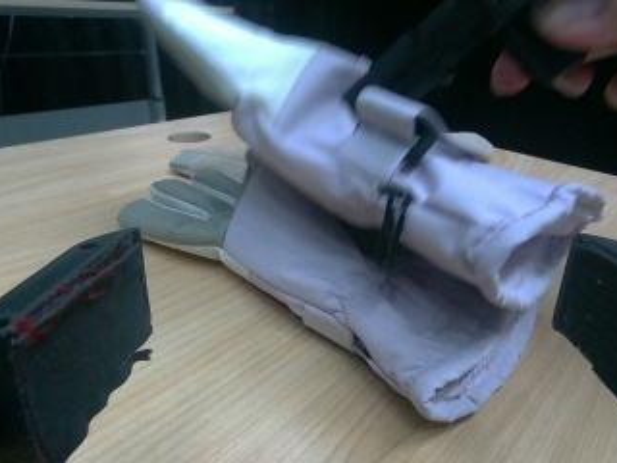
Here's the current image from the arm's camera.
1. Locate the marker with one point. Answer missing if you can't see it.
missing
2. Tell me the distance between the held glove at 425,182 and the spot at pixel 583,311. Answer missing if you can't see it.
~0.085 m
